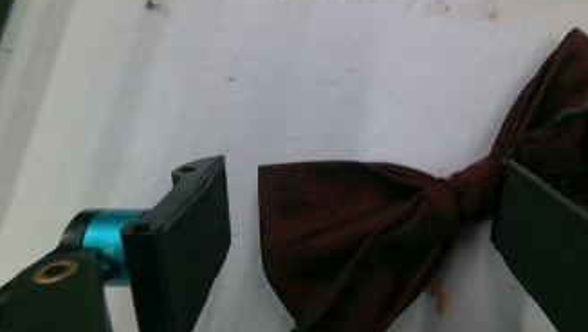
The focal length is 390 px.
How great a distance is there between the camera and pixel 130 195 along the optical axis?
13.7 centimetres

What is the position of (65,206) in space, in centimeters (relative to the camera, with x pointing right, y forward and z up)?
(-7.8, 14.0, -1.4)

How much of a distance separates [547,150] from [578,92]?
0.022 m

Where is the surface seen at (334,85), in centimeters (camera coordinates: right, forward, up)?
(1.4, 13.1, 2.7)

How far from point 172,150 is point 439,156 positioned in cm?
8.9

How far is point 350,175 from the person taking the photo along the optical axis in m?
0.091

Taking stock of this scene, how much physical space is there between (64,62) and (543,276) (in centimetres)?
16.7

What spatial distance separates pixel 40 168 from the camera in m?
0.144

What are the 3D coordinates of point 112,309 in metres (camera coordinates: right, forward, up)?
(-0.053, 0.119, -0.042)

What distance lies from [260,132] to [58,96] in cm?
7.7

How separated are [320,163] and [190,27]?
8.5cm

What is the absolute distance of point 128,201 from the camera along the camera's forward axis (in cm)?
13.6

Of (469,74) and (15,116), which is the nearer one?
(469,74)

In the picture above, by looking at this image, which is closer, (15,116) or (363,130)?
(363,130)

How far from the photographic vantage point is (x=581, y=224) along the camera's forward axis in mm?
65

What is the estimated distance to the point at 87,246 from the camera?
77 millimetres

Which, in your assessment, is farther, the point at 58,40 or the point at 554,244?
the point at 58,40

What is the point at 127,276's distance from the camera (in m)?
0.074

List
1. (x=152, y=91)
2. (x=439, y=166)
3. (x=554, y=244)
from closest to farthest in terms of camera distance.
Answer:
(x=554, y=244), (x=439, y=166), (x=152, y=91)

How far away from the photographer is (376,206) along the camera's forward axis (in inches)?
3.58

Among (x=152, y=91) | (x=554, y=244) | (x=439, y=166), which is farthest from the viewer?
(x=152, y=91)

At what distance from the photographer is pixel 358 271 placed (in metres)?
0.087

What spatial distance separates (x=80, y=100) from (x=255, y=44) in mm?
67
